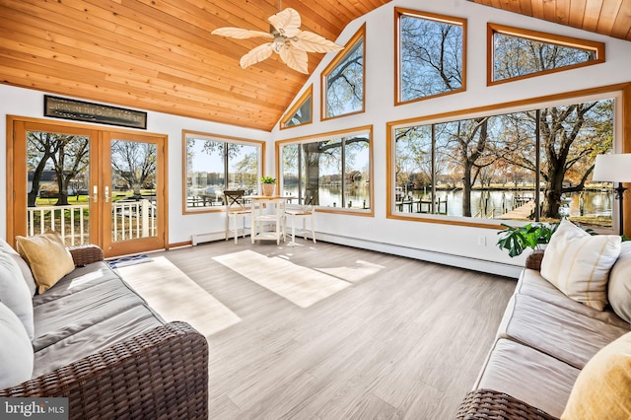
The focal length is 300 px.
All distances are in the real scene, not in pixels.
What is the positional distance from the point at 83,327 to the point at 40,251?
0.96 m

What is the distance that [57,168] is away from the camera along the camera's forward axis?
4180 millimetres

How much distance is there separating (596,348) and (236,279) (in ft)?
10.6

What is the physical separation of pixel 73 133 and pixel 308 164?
155 inches

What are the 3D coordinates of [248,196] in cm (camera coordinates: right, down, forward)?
(-140, -28, 627)

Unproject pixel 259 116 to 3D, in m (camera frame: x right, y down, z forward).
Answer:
(-1.18, -1.97, 6.30)

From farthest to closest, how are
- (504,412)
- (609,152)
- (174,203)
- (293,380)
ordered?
(174,203)
(609,152)
(293,380)
(504,412)

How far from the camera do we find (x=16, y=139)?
3.82 m

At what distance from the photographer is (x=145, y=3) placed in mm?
3520

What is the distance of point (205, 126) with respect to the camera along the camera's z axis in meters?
5.75

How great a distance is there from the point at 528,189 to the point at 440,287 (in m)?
1.73

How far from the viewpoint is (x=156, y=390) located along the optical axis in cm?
104

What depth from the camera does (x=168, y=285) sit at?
11.4ft

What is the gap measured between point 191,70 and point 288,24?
270 cm

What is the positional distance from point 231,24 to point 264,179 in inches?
101

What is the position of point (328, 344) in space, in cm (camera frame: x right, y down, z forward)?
(10, 100, 221)

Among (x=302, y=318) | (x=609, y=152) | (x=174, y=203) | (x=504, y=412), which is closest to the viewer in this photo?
(x=504, y=412)

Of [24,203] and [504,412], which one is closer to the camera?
[504,412]

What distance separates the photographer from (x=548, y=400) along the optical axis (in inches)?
39.8

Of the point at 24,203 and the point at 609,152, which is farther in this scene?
the point at 24,203

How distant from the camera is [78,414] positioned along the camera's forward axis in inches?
34.3

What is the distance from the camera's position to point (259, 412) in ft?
5.12

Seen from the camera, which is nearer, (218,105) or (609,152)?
(609,152)
